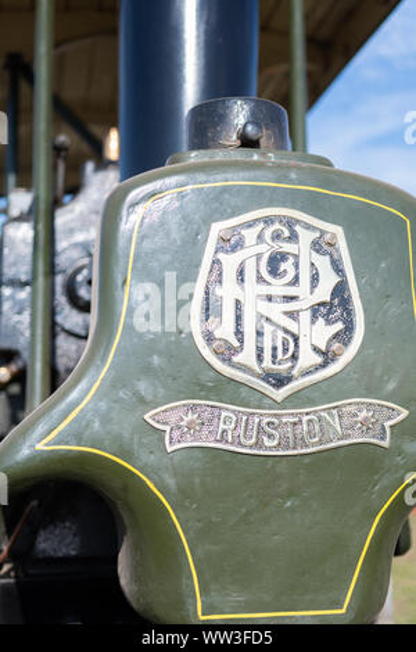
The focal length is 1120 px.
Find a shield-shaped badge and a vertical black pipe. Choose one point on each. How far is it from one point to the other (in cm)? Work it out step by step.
Shield-shaped badge: pixel (276, 301), depth ≈ 137.1 cm
Vertical black pipe: pixel (13, 119), depth ≈ 338.9 cm
Offset across the image ≈ 89.5 cm
Depth offset = 338.9 − 137.1 = 201.8 cm
Straight-line distance = √(offset across the image² + depth offset²) = √(89.5² + 201.8²) = 220.8 cm
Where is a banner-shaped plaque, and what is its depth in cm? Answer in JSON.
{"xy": [275, 426], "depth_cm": 135.1}
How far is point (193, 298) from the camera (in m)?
1.365
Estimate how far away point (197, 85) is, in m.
1.915
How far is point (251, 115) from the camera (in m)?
1.547
